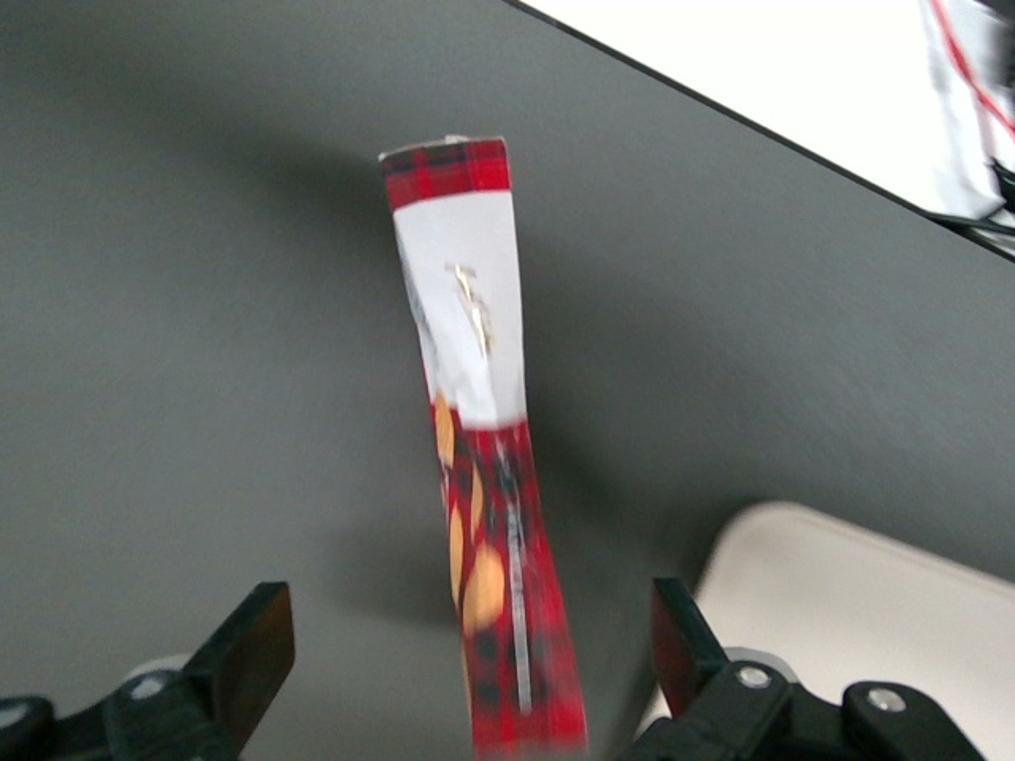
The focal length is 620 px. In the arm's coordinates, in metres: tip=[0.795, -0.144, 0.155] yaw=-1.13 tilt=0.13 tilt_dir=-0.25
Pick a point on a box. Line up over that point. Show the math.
Box: at (484, 523)
Spot straight below the gripper: (464, 528)
Error right in the image ~ 0.007 m
Error up in the image ~ 0.003 m
Image right, in the arm's axes = (cos(yaw), sin(yaw)) = (cos(-1.13), sin(-1.13)) = (0.427, -0.904)
Image up, in the arm's axes = (-sin(yaw), cos(yaw)) = (0.904, 0.427)
Move = error right * image right + error up * image up = 0.007 * (0.427, -0.904) + 0.003 * (0.904, 0.427) = (0.006, -0.005) m
New position = tip + move = (0.795, -0.144) + (0.006, -0.005) = (0.801, -0.149) m
Distance to move = sqrt(0.006**2 + (-0.005)**2) = 0.008 m
Lined up before moving (within 0.02 m)? 0.008 < 0.02, so yes
